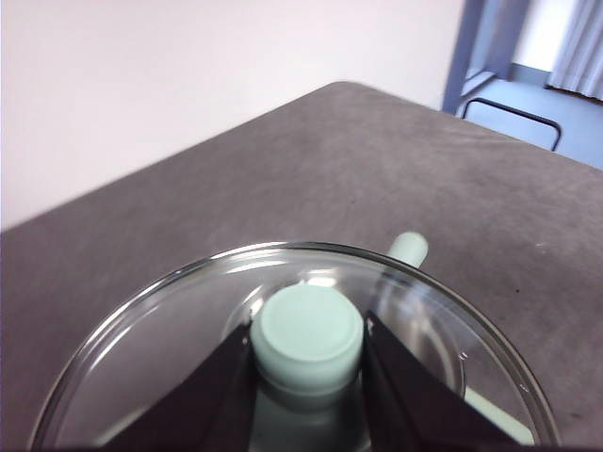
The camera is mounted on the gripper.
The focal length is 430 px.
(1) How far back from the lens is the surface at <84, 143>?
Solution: About 574 mm from the camera.
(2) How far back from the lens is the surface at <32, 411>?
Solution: About 372 mm from the camera.
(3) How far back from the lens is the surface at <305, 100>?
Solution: About 874 mm from the camera.
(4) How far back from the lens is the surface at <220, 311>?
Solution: About 169 mm from the camera.
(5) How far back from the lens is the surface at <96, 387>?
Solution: About 141 mm from the camera.
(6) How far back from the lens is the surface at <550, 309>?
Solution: About 493 mm from the camera.
